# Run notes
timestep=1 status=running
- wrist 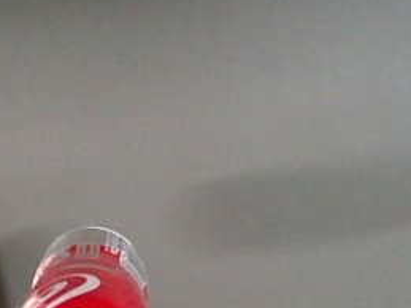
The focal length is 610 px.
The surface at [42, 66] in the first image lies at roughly 0.397 m from the camera.
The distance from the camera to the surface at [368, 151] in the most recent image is 0.446 m.
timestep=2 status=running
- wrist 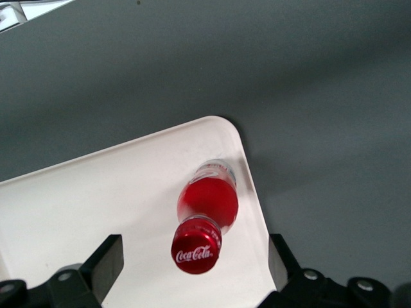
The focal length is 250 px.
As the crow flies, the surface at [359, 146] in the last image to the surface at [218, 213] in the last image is 0.217 m.
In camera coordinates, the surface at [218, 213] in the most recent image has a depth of 0.188 m.
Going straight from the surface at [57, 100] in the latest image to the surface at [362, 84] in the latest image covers 0.373 m.
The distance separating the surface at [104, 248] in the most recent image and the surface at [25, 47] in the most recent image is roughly 0.312 m.
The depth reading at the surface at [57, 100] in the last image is 0.310 m.
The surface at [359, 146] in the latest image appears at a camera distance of 0.300 m.
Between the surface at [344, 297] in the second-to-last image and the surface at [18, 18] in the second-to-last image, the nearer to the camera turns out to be the surface at [18, 18] in the second-to-last image.
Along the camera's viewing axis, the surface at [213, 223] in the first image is 0.437 m out.
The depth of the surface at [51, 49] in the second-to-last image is 0.396 m.
